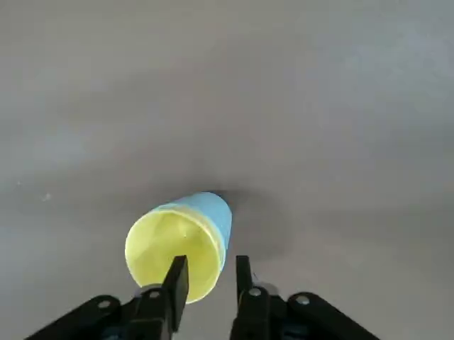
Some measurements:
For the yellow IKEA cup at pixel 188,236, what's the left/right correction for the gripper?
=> 1.0in to the left
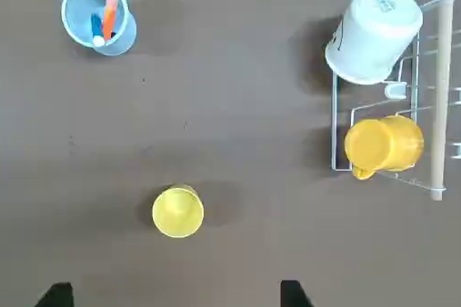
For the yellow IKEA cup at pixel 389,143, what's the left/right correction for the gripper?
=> 9.3in to the right
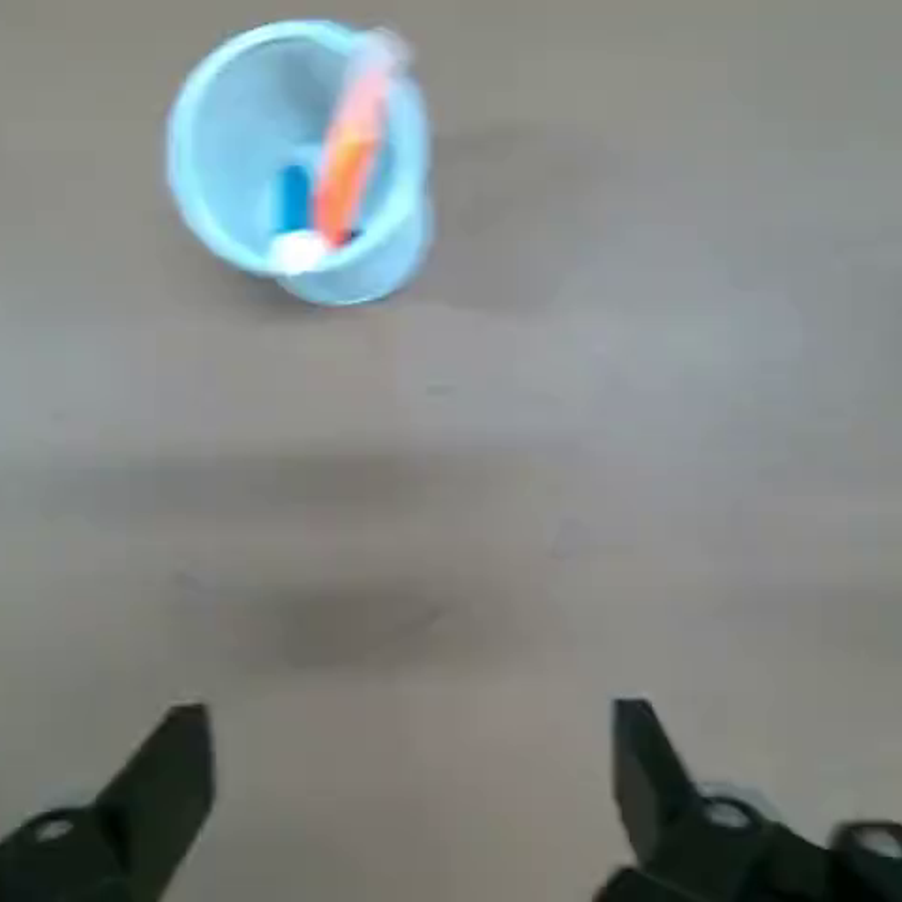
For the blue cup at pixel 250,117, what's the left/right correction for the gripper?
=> 3.0in to the left
